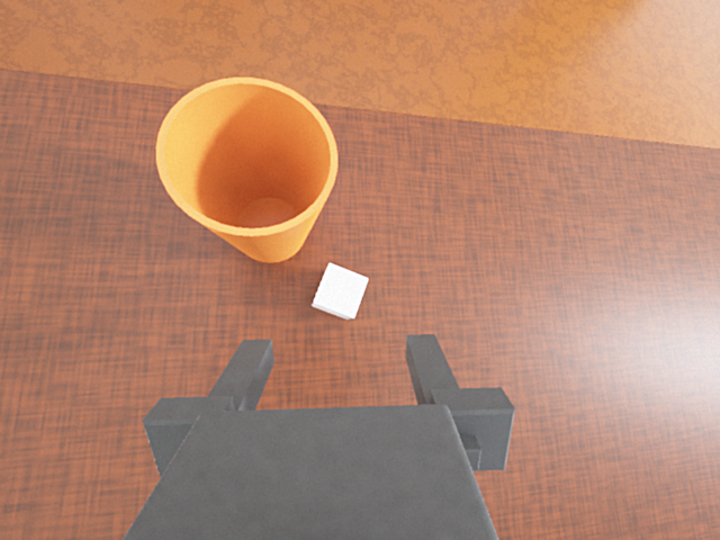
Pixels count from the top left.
(1) depth of the surface at (223, 244)
A. 22.1 centimeters
B. 4.8 centimeters
C. 10.3 centimeters
D. 47.6 centimeters
Solution: A
(2) Range to the surface at (282, 176)?
A. 20.2 centimeters
B. 43.5 centimeters
Solution: A
(3) depth of the surface at (677, 3)
A. 442.7 centimeters
B. 308.3 centimeters
C. 149.5 centimeters
D. 214.7 centimeters
Solution: C
(4) Relative to the cup at pixel (249, 163), how far back does the surface at (388, 59) sit?
A. 142.0 centimeters
B. 92.0 centimeters
Solution: B
(5) Depth reading at the cube at pixel (340, 291)?
A. 20.3 centimeters
B. 30.7 centimeters
Solution: A
